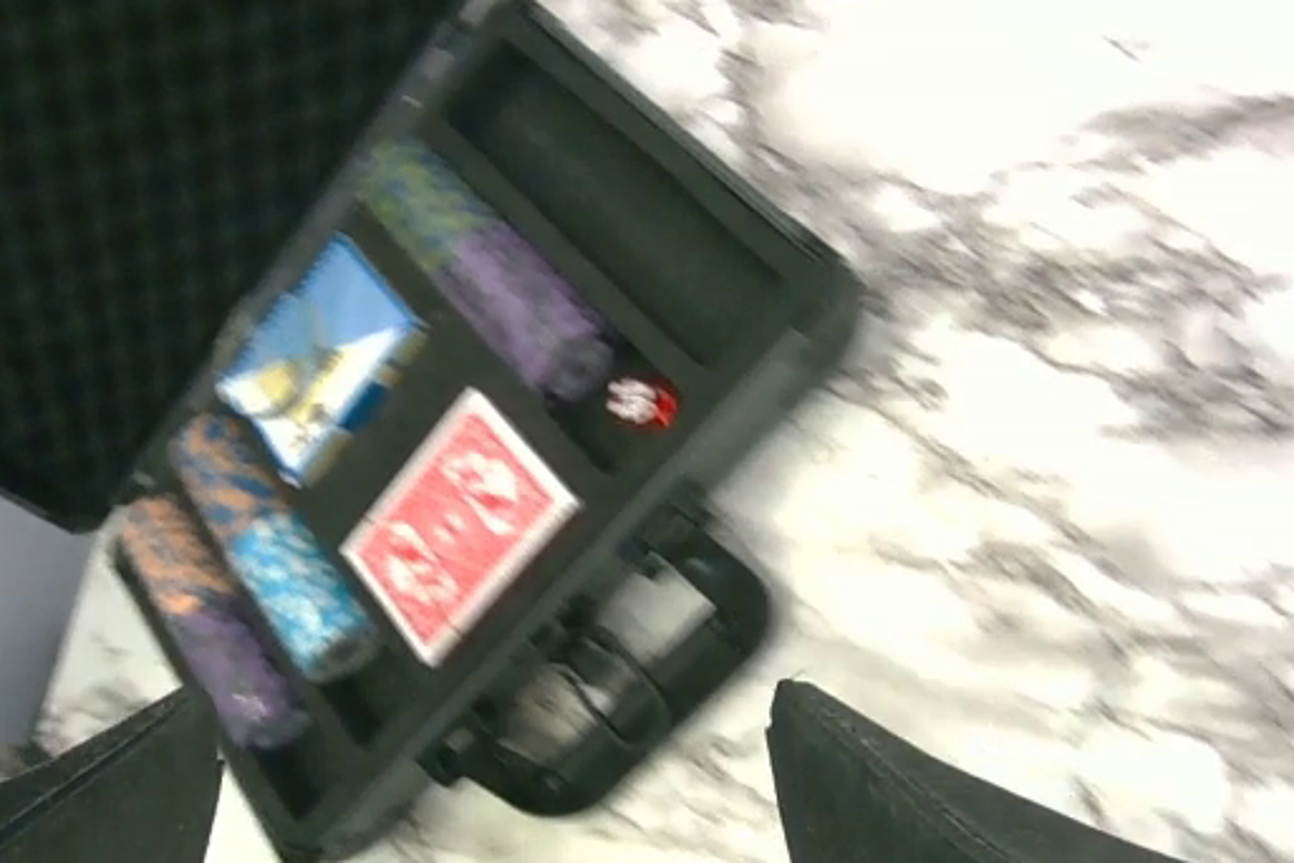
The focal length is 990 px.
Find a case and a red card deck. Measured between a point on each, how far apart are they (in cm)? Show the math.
Case: pixel (46, 177), depth ~ 43.6 cm
Red card deck: pixel (470, 510), depth ~ 38.4 cm
Offset across the image ~ 24.6 cm
Depth offset = 43.6 - 38.4 = 5.2 cm
Distance = sqrt(offset across the image**2 + depth offset**2) = sqrt(24.6**2 + 5.2**2) = 25.1 cm
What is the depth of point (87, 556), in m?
0.648
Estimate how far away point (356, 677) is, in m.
0.438
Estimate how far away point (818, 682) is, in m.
0.371
